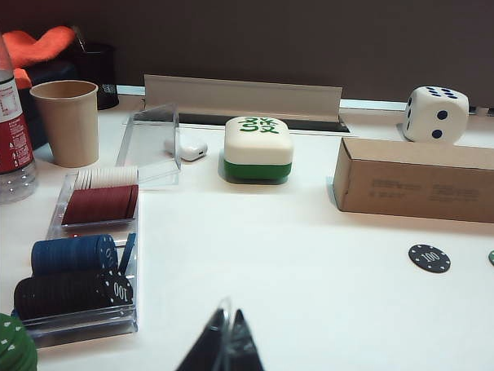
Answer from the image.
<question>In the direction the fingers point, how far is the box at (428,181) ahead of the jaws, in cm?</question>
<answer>Around 29.0 centimetres forward.</answer>
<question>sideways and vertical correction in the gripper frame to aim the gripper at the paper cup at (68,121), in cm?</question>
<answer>The in-plane displacement from the gripper axis to the paper cup at (68,121) amounts to 22.4 centimetres to the left and 7.5 centimetres down.</answer>
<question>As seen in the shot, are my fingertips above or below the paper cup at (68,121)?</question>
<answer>In the shot, the fingertips are below the paper cup at (68,121).</answer>
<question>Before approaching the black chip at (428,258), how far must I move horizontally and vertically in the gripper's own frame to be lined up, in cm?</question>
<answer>Move the gripper 16.8 centimetres to the right and 16.6 centimetres down.</answer>
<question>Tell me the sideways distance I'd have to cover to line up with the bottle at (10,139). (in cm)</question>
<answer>Just about 24.5 centimetres to the left.</answer>
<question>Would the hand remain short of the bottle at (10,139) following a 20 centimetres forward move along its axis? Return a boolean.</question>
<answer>true</answer>
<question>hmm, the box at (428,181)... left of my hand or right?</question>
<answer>It's right for the box at (428,181).</answer>
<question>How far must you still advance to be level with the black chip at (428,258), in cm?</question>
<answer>21.6 centimetres more.</answer>
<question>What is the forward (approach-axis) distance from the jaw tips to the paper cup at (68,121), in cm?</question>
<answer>Something like 34.7 centimetres.</answer>
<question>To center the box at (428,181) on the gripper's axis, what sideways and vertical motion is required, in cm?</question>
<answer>To line the gripper up with the box at (428,181) in its own frame, it should move 18.6 centimetres to the right and 12.2 centimetres down.</answer>
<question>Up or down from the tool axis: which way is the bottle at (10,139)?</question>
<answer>For pointing at the bottle at (10,139), the required vertical shift in the end effector's frame is down.</answer>
